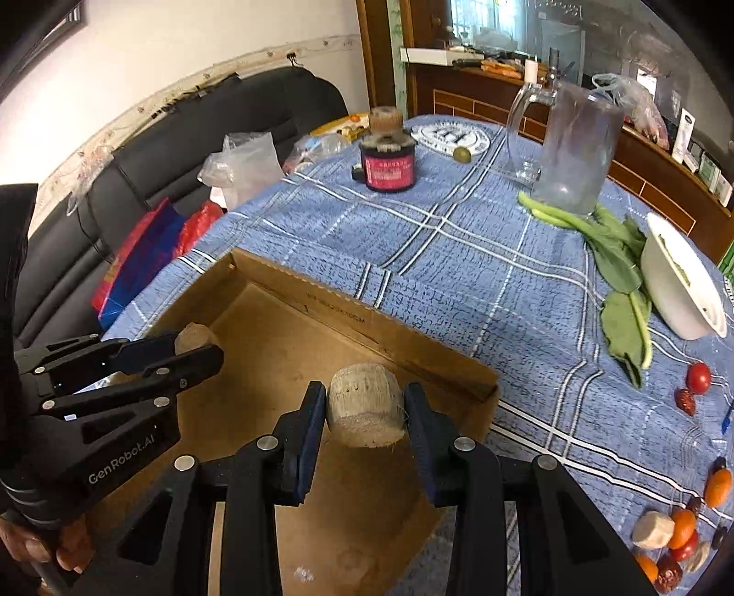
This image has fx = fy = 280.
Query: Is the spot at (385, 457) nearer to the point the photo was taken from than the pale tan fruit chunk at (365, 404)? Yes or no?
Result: No.
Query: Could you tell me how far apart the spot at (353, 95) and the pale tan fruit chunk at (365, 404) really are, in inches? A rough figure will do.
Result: Close to 57 in.
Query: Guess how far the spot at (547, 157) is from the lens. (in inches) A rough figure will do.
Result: The spot at (547, 157) sits about 8 in away.
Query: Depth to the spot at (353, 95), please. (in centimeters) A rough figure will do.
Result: Its depth is about 106 cm.
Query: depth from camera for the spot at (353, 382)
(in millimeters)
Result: That's 112 mm.
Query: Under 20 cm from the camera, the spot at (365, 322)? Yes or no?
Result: Yes.
